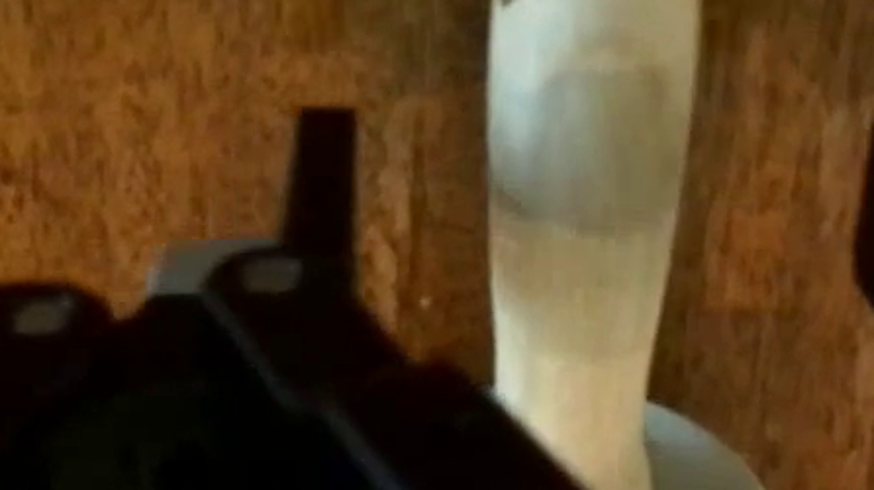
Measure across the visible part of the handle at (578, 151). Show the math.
Physical size ≈ 2.1 cm
Edge pixels: (489, 145), (682, 160)
Size in pixels = √((682 − 489)² + (160 − 145)²) = 194 px
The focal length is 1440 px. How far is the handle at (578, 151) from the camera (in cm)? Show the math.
Distance = focal length × physical size ÷ size in pixels = 1440 × 2.1 ÷ 194 = 15.6 cm
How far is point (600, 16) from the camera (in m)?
0.149
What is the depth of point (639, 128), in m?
0.153
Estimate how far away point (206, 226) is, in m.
0.202
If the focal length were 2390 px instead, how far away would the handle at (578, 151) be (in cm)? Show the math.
Distance = focal length × physical size ÷ size in pixels = 2390 × 2.1 ÷ 194 = 25.9 cm
